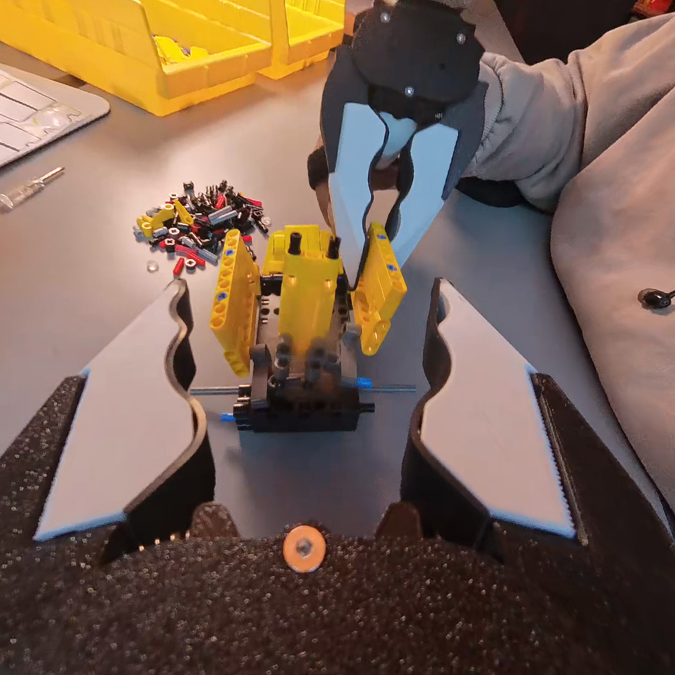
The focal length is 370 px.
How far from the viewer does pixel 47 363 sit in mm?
195

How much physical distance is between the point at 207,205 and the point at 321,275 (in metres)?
0.197

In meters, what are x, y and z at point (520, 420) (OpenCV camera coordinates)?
(0.038, 0.017, 0.081)

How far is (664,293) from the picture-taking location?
0.255 m

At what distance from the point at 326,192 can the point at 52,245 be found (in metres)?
0.197

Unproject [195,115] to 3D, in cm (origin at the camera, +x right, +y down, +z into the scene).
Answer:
(-16.6, -25.8, 40.0)

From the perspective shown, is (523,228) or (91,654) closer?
(91,654)

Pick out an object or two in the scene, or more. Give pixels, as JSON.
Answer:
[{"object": "small clear tube", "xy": [30, 188]}]

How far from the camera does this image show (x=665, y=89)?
1.090 feet

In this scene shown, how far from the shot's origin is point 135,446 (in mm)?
70

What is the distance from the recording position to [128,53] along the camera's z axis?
0.334m

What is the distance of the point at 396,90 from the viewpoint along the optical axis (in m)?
0.195

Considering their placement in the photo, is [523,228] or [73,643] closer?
[73,643]

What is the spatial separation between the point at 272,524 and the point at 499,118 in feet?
1.236

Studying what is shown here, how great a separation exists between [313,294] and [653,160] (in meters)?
0.330

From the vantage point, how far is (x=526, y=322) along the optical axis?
0.319 meters

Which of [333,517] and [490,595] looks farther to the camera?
[333,517]

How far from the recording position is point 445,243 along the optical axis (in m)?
0.363
